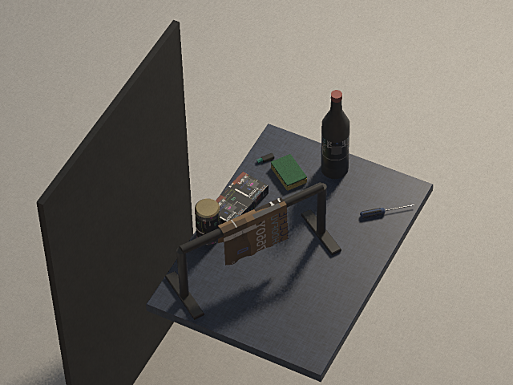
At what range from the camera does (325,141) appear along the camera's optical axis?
5102 millimetres

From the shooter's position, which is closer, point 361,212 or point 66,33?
point 361,212

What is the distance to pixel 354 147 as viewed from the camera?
21.399 ft

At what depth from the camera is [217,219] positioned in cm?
499.4

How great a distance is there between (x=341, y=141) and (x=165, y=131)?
1.916 ft

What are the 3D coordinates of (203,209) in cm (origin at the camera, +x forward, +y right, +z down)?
(498.0, -14.0, 4.5)

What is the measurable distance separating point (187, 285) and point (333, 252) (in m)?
0.41

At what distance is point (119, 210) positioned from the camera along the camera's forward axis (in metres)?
5.30

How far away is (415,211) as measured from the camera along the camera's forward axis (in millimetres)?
5123

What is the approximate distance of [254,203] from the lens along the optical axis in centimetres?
512.0

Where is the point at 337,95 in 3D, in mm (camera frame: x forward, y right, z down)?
(4992, 212, -256)

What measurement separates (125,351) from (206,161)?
38.59 inches

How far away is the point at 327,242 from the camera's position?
504.3 centimetres

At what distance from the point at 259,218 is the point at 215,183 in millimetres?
1584

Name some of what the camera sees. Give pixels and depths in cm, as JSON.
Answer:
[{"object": "sponge", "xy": [288, 172], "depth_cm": 518.6}, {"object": "screwdriver", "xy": [377, 212], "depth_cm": 510.2}]

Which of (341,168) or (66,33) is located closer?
(341,168)

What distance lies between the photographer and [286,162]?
5.21 meters
